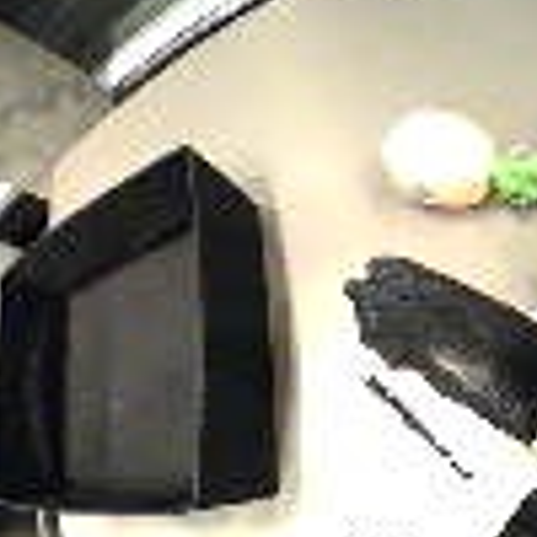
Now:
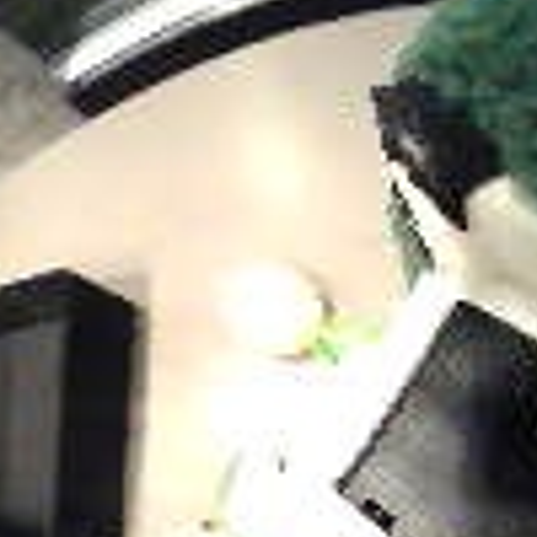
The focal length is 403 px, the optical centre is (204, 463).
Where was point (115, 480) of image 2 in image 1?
[265, 399]
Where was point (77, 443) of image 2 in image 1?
[224, 335]
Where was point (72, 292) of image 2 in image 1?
[199, 168]
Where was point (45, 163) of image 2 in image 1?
[120, 121]
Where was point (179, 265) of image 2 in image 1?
[305, 159]
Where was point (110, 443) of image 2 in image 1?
[256, 349]
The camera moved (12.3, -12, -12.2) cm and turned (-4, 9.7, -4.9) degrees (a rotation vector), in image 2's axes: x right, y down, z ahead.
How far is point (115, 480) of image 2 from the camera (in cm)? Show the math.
Match in image 1: (265, 399)
Lens distortion: small
Without the rotation = (265, 399) rotated by (4, -9.7, 4.9) degrees = (203, 373)
Shift in y = 373 - 480 = -107 px
Pixels from centre = 373 - 463 = -90 px
Depth = (focal length * move down - pixels from centre * move ahead) / shift = (403 * (-12) - (-90) * (-12.2)) / (-107) = (-4836 - 1098) / (-107) = -5934 / (-107) = 55.5 cm
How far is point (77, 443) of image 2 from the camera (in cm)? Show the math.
Match in image 1: (224, 335)
Lens distortion: small
Without the rotation = (224, 335) rotated by (4, -9.7, 4.9) degrees = (168, 302)
Shift in y = 302 - 443 = -141 px
Pixels from centre = 302 - 463 = -161 px
Depth = (focal length * move down - pixels from centre * move ahead) / shift = (403 * (-12) - (-161) * (-12.2)) / (-141) = (-4836 - 1964.2) / (-141) = -6800.2 / (-141) = 48.2 cm
